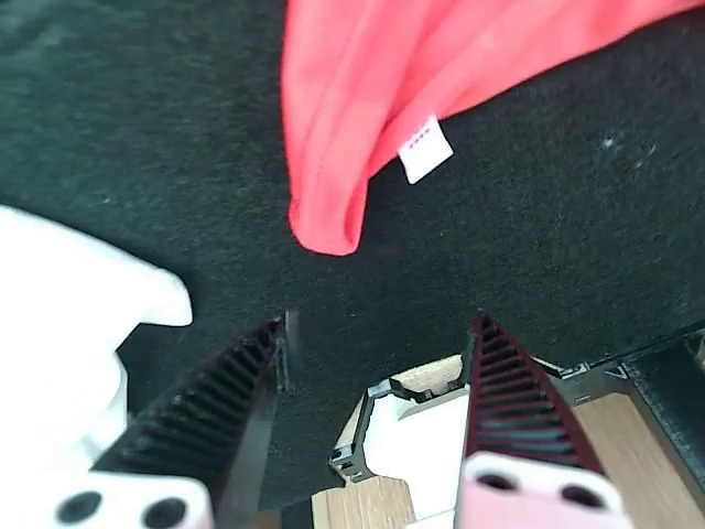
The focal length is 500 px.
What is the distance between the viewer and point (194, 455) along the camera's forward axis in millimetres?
85

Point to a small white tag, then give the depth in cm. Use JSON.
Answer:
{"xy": [423, 149], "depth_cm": 16.6}

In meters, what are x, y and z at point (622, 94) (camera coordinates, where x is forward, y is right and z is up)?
(0.162, 0.091, 0.053)

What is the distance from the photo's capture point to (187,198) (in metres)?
0.17

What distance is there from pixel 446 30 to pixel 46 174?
0.419 ft

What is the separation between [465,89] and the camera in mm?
154

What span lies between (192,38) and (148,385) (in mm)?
154

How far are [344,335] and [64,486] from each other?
0.16m

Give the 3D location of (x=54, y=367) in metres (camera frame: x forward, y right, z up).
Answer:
(0.205, -0.116, -0.045)

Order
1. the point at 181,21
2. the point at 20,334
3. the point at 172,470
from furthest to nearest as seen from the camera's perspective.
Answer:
the point at 20,334 > the point at 181,21 > the point at 172,470

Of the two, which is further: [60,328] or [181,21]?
[60,328]

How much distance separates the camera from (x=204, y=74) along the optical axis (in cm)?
14.6

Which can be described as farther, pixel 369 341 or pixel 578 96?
pixel 369 341

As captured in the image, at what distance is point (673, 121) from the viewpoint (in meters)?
0.17

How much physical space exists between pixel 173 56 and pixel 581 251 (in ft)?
0.55

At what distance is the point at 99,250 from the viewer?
174mm

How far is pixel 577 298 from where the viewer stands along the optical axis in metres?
0.23

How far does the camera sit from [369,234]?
189mm
